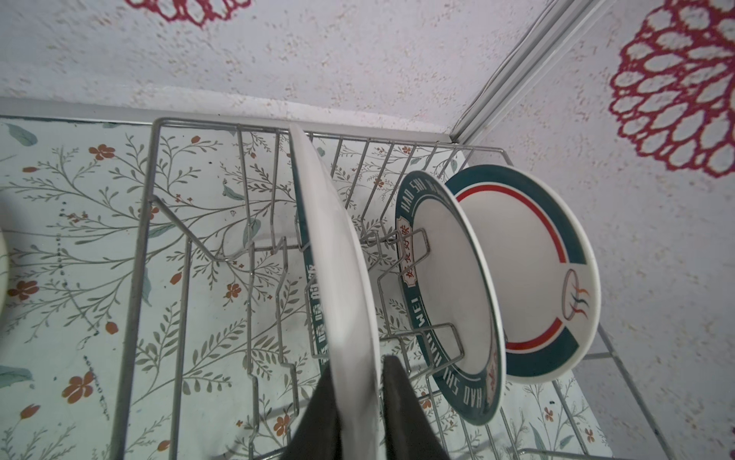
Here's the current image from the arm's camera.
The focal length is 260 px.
which is nearer, point [76, 51] or point [533, 315]
Answer in JSON.
Answer:
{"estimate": "point [533, 315]"}
How much distance lies between point [110, 155] and point [75, 326], point to point (centimetres)? Answer in JSON.
Answer:
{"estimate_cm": 15.8}
How far away does point [513, 368] sit from the point where this was shot (centimetres)? Answer in JSON.
Answer:
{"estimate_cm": 22.1}
